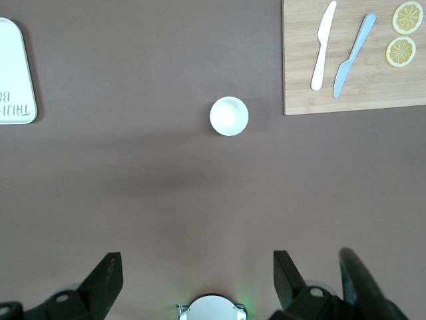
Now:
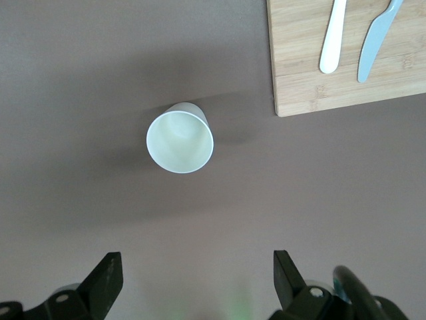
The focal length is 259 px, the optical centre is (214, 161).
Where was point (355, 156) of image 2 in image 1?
[334, 148]
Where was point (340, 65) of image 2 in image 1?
[323, 87]
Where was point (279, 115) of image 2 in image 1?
[286, 113]
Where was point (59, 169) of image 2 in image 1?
[141, 136]
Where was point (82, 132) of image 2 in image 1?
[162, 113]
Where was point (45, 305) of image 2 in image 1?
on the gripper
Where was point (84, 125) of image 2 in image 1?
[165, 108]
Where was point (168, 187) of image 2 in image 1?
[209, 158]
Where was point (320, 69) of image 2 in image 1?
[311, 87]
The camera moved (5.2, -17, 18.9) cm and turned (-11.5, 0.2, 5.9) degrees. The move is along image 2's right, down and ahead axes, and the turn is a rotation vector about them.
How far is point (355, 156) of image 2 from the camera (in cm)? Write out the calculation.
Match in image 1: (334, 148)
Lens distortion: small
Corrected for the turn = (334, 148) rotated by (11.5, -0.2, -5.9) degrees = (332, 82)
Parallax in y = 82 - 156 = -74 px
Pixels from centre = 82 - 161 = -79 px
Depth = (focal length * move down - pixels from centre * move ahead) / parallax = (259 * (-17) - (-79) * 18.9) / (-74) = (-4403 - (-1493.1)) / (-74) = -2909.9 / (-74) = 39.3 cm
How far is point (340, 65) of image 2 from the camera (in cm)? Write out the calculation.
Match in image 1: (323, 87)
Lens distortion: small
Corrected for the turn = (323, 87) rotated by (11.5, -0.2, -5.9) degrees = (320, 15)
Parallax in y = 15 - 65 = -50 px
Pixels from centre = 15 - 161 = -146 px
Depth = (focal length * move down - pixels from centre * move ahead) / parallax = (259 * (-17) - (-146) * 18.9) / (-50) = (-4403 - (-2759.4)) / (-50) = -1643.6 / (-50) = 32.9 cm
